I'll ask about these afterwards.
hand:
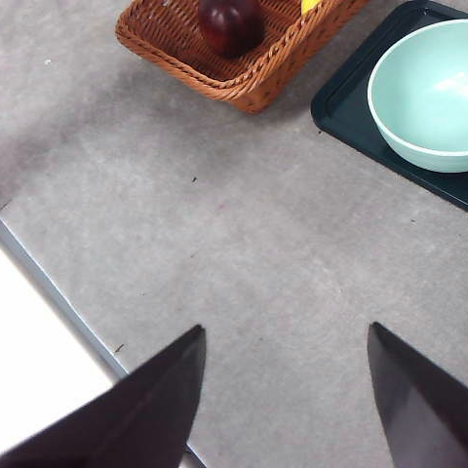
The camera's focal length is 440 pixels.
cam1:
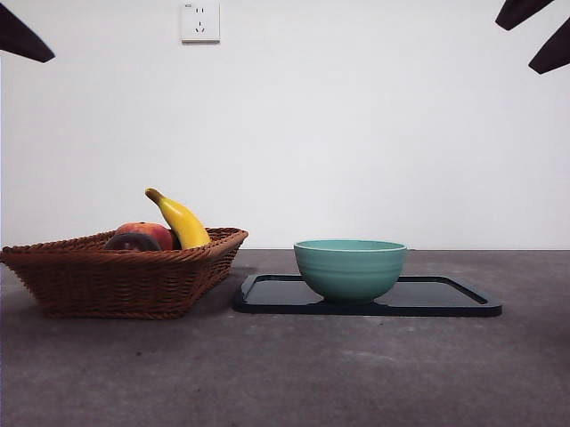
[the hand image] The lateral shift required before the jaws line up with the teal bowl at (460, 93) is 143 mm to the right.
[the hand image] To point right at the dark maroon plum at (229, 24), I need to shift 51 mm to the left and 103 mm up.
